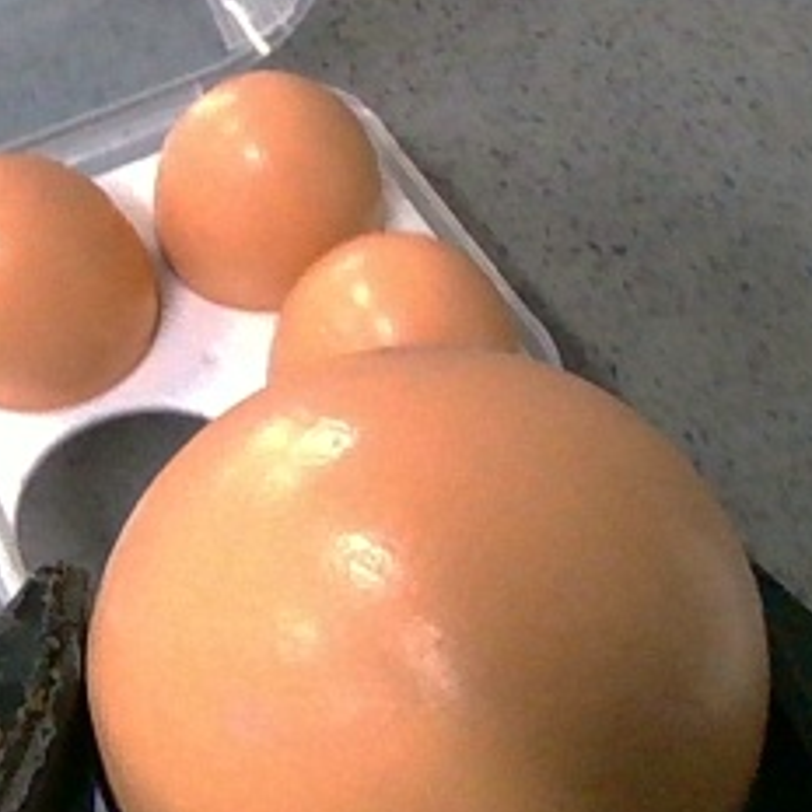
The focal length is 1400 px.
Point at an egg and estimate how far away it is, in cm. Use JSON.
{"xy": [428, 670], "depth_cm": 7.3}
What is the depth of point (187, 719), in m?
0.08
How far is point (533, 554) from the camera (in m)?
0.07
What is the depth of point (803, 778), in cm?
7.7
